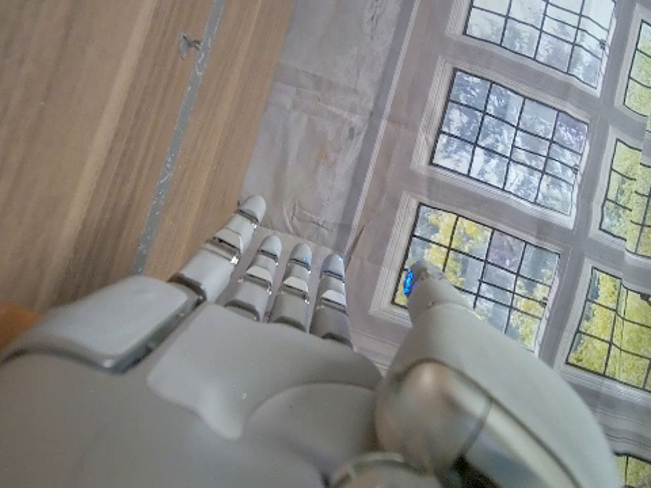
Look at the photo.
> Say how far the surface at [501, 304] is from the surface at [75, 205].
57.7 cm
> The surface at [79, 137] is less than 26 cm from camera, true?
yes
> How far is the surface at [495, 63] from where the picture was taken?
55.6 cm
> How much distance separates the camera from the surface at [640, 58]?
62.3 cm
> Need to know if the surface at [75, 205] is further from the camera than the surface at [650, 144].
no
